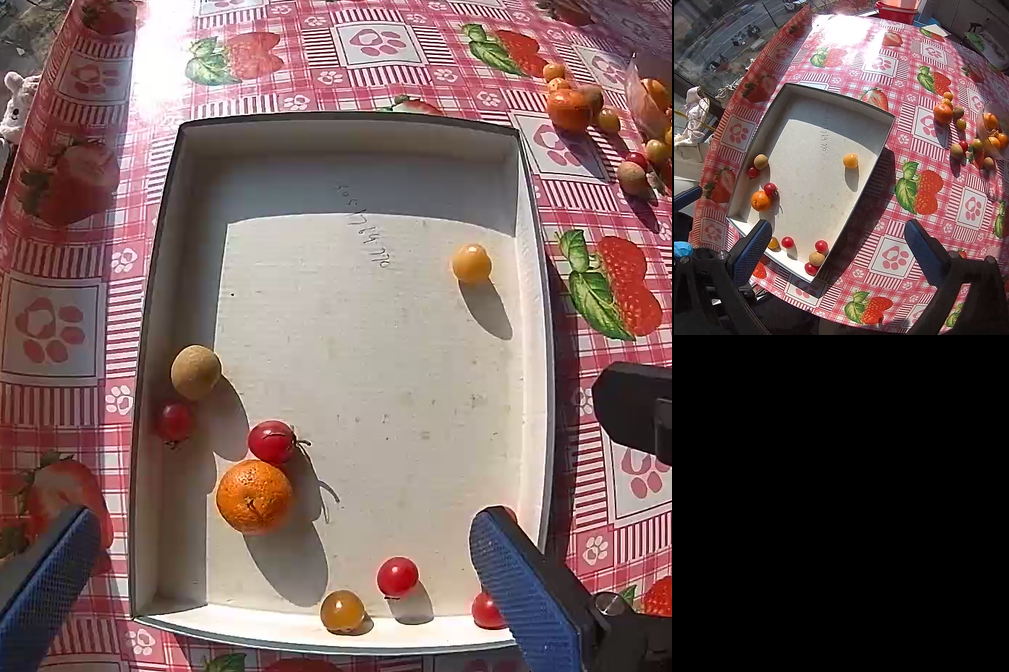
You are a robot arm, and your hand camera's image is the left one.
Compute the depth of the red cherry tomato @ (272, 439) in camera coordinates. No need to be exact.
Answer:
22 centimetres
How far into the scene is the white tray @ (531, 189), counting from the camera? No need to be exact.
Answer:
21 centimetres
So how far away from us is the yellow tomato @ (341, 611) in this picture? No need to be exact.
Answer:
21 centimetres
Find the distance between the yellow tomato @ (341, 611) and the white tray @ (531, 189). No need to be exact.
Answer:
25 centimetres
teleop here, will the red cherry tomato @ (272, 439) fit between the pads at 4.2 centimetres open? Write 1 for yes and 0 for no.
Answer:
1
